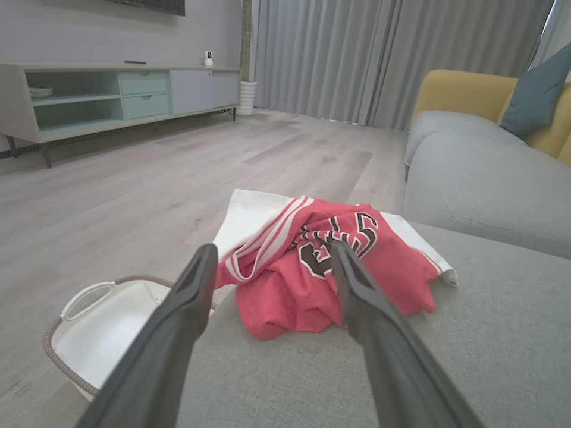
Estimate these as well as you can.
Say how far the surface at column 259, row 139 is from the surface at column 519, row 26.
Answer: 9.2 ft
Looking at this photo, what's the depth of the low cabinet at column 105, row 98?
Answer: 5.7 ft
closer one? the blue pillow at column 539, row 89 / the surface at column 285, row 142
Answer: The blue pillow at column 539, row 89
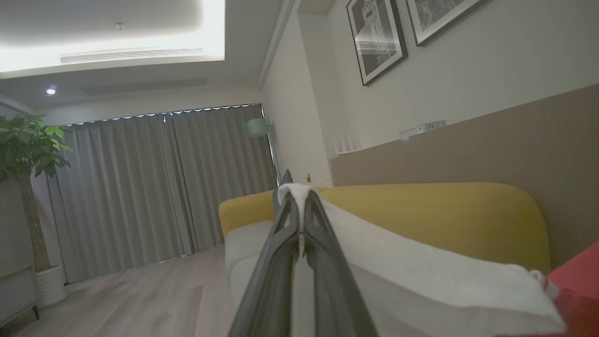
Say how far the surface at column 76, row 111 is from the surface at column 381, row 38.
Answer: 12.8 ft
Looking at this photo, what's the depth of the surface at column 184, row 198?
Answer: 11.0 ft
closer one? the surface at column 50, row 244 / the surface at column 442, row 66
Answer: The surface at column 442, row 66
